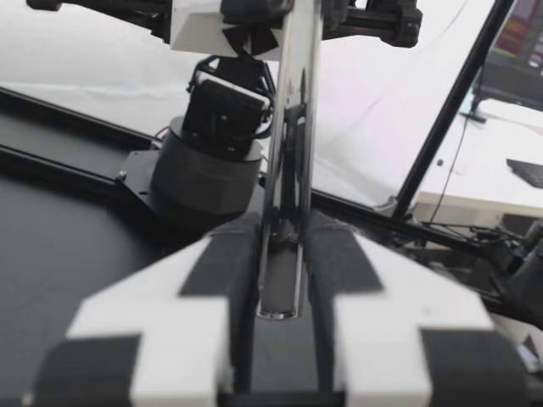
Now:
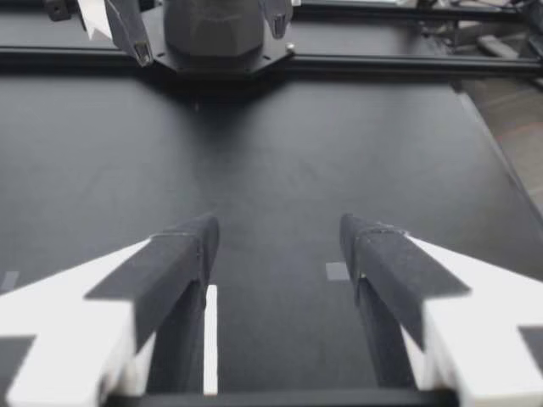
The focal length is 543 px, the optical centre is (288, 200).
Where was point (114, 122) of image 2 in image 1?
[73, 245]
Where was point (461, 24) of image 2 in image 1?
[428, 244]
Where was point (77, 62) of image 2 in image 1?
[56, 177]
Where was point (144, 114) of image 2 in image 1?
[107, 246]
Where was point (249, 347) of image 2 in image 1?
out of view
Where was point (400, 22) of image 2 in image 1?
[375, 227]
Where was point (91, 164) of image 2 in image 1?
[33, 283]
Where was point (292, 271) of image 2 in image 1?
out of view
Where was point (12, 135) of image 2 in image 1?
out of view
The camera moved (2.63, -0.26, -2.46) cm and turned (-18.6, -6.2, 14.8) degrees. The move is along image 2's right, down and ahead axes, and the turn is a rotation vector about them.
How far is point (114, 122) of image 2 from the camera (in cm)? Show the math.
Same point in image 1: (73, 245)
Lens distortion: small
Corrected for the turn = (73, 245) rotated by (18.6, 6.2, -14.8) degrees = (132, 115)
Disparity in x = 132 - 114 = 18 px
Pixels from centre = 132 - 288 = -156 px
Depth = (focal length × move right - pixels from centre × move ahead) / disparity = (543 × 2.63 - (-156) × (-2.46)) / 18 = (1428.09 - 383.76) / 18 = 1044.33 / 18 = 58.0 cm
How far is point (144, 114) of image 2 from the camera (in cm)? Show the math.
Same point in image 1: (107, 246)
Lens distortion: small
Corrected for the turn = (107, 246) rotated by (18.6, 6.2, -14.8) degrees = (163, 107)
Disparity in x = 163 - 144 = 19 px
Pixels from centre = 163 - 288 = -125 px
Depth = (focal length × move right - pixels from centre × move ahead) / disparity = (543 × 2.63 - (-125) × (-2.46)) / 19 = (1428.09 - 307.5) / 19 = 1120.59 / 19 = 59.0 cm
